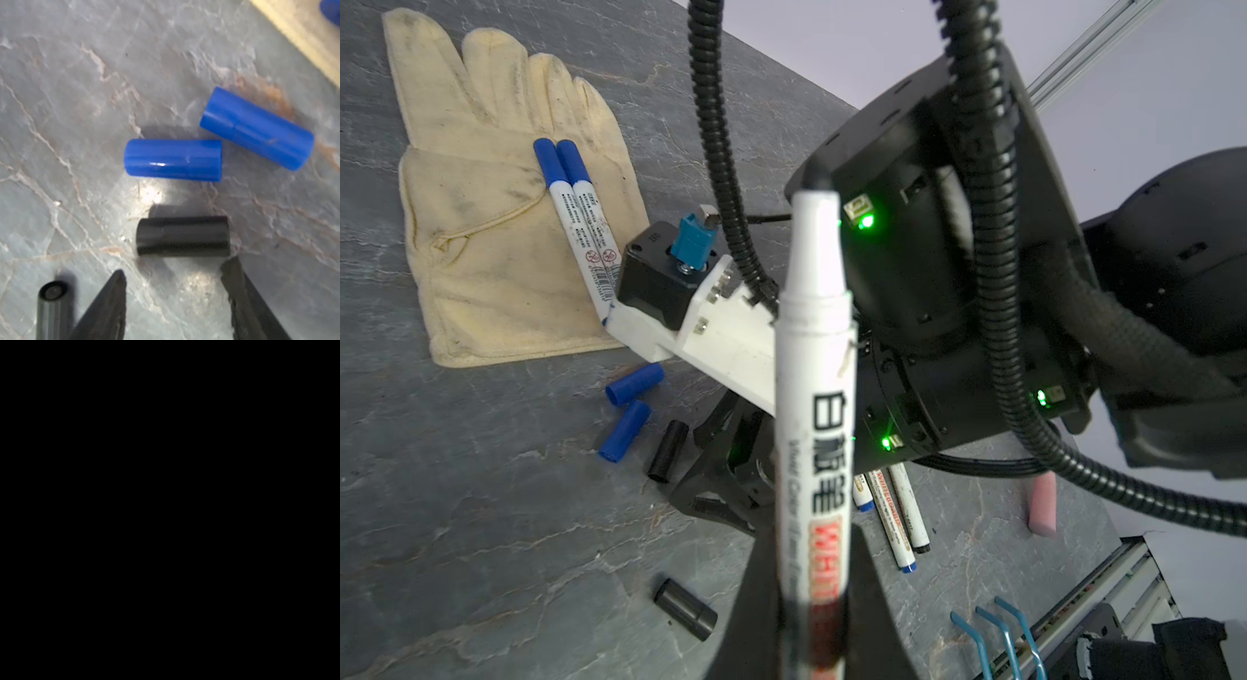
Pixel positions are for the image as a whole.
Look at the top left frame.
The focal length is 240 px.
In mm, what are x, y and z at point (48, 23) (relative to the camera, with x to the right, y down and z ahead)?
(-48, -55, 93)

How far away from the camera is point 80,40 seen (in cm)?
9.2

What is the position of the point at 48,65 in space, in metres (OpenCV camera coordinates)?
(-0.050, -0.041, 0.098)

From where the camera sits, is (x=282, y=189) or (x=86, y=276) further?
(x=86, y=276)

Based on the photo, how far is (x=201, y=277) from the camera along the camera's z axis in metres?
0.103

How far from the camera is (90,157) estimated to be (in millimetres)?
103

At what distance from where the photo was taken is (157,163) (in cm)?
8.3

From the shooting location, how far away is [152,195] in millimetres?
100

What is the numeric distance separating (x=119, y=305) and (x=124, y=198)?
0.036m

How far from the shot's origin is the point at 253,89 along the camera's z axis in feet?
0.263

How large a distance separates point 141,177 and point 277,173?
5.2 cm

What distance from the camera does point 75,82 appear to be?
9.7cm

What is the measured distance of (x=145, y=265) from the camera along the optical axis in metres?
0.108

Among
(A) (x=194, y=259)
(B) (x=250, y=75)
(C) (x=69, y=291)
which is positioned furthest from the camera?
(C) (x=69, y=291)

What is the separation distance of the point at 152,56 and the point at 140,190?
1.95 inches

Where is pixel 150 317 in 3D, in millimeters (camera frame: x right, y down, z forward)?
(-8, 62, 115)

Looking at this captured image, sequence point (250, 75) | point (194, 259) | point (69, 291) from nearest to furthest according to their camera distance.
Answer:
point (250, 75), point (194, 259), point (69, 291)

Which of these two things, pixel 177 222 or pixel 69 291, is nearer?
pixel 177 222

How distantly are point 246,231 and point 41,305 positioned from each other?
0.095 metres

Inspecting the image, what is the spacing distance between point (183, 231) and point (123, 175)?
33 mm

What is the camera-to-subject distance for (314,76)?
74 mm

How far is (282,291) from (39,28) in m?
0.138

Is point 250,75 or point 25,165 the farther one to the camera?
point 25,165
